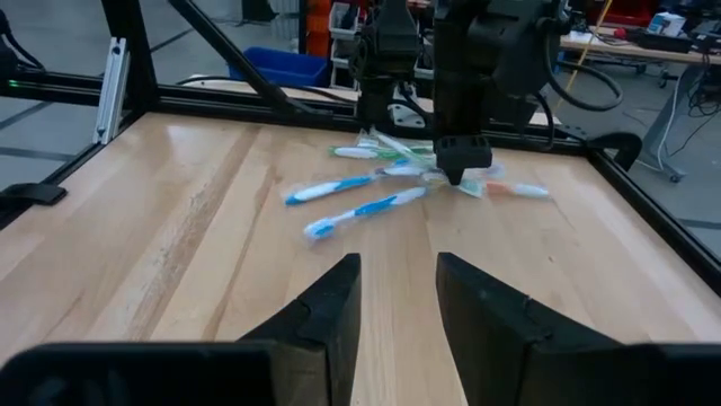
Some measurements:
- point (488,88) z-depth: 0.39m.
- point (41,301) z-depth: 0.29m.
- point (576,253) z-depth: 0.41m.
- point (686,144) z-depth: 2.87m.
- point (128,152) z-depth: 0.47m.
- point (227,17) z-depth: 3.87m.
